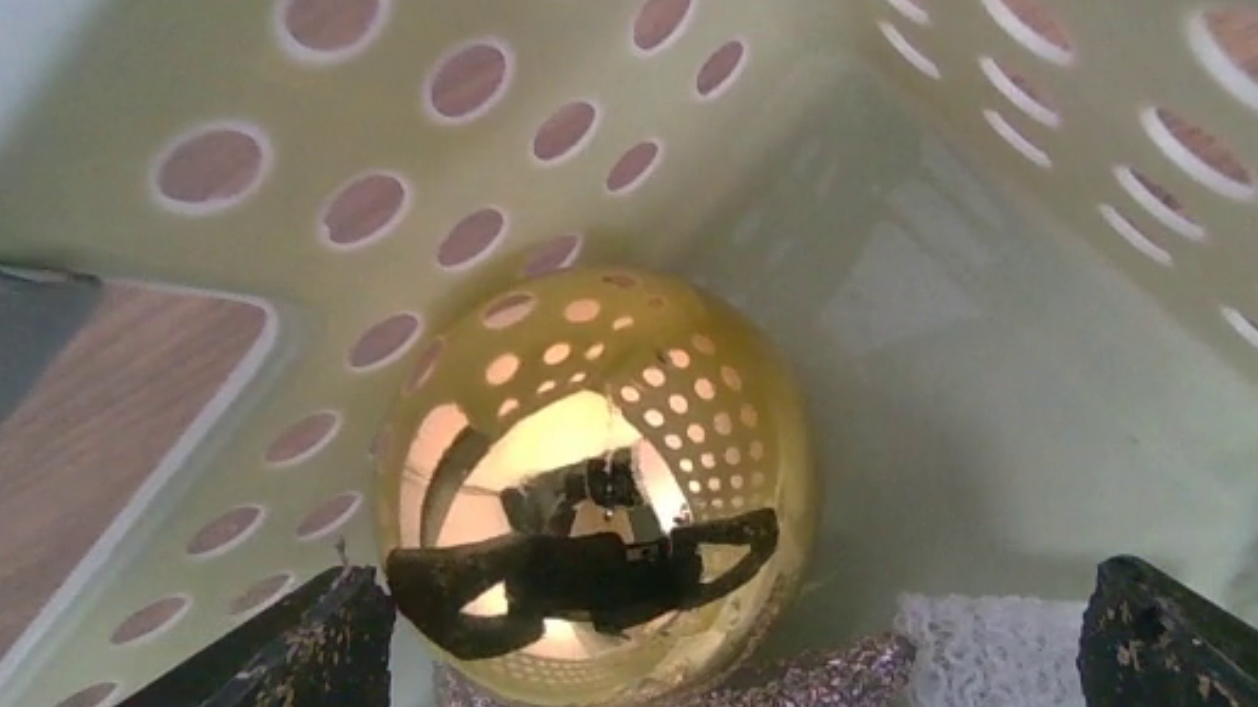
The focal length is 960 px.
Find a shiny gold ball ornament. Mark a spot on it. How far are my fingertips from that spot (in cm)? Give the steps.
Where the fingertips would meet: at (734, 624), depth ≈ 9.5 cm
Shiny gold ball ornament: at (598, 484), depth ≈ 9.0 cm
Forward = object depth − fingertip depth = 9.0 − 9.5 = -0.5 cm
Right of the fingertips ≈ -1.3 cm
Down from the fingertips ≈ -1.5 cm
Distance = √(forward² + right² + down²) = √((-0.5)² + (-1.3)² + (-1.5)²) = 2.0 cm
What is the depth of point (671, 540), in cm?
9.0
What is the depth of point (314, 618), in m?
0.081
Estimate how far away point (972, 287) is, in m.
0.119
